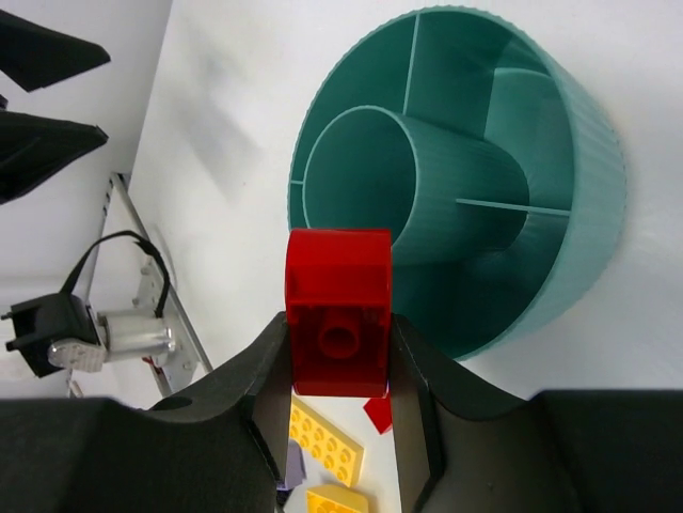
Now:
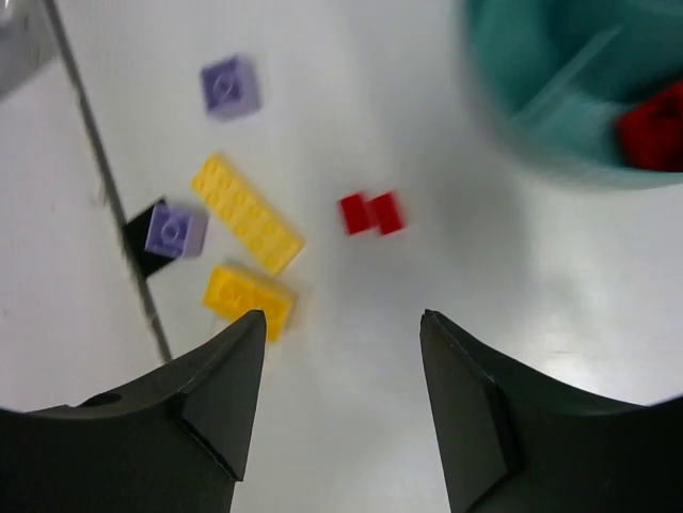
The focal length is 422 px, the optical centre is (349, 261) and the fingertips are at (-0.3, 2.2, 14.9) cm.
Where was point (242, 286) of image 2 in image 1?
[330, 503]
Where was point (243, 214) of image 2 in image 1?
[313, 438]
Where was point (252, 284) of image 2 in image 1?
[335, 502]
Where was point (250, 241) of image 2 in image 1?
[324, 460]
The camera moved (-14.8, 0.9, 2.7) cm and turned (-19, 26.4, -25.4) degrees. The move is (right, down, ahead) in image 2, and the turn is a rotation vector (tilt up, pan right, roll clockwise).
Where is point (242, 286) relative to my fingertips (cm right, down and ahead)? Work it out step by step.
Same point in image 1: (330, 503)
Lens distortion: small
With the camera's turn undone = (330, 503) rotated by (19, -26.4, 25.4) degrees = (52, 294)
Disparity in x = 52 - 242 = -190 px
Pixels from centre = 52 - 349 = -297 px
Depth = (focal length · move right - pixels from centre · move ahead) / disparity = (422 · (-14.8) - (-297) · 2.7) / (-190) = (-6245.6 - (-801.9)) / (-190) = -5443.7 / (-190) = 28.7 cm
Right of the camera = (x - centre x) · depth / focal length = (242 - 349) · 28.7 / 422 = -7.3 cm
Down from the camera = (y - centre y) · depth / focal length = (286 - 261) · 28.7 / 422 = 1.7 cm
Offset = (right, down, depth) - fingertips = (-7.3, 1.7, 28.7) - (-0.3, 2.2, 14.9) = (-7.0, -0.5, 13.8) cm
If I closed now, would that point be between the fingertips? no
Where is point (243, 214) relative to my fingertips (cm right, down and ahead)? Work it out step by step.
Same point in image 1: (313, 438)
Lens distortion: small
With the camera's turn undone = (313, 438) rotated by (19, -26.4, 25.4) degrees = (55, 227)
Disparity in x = 55 - 243 = -188 px
Pixels from centre = 55 - 349 = -294 px
Depth = (focal length · move right - pixels from centre · move ahead) / disparity = (422 · (-14.8) - (-294) · 2.7) / (-188) = (-6245.6 - (-793.8)) / (-188) = -5451.8 / (-188) = 29.0 cm
Right of the camera = (x - centre x) · depth / focal length = (243 - 349) · 29.0 / 422 = -7.3 cm
Down from the camera = (y - centre y) · depth / focal length = (214 - 261) · 29.0 / 422 = -3.2 cm
Offset = (right, down, depth) - fingertips = (-7.3, -3.2, 29.0) - (-0.3, 2.2, 14.9) = (-7.0, -5.4, 14.1) cm
If I closed now, would that point be between the fingertips? no
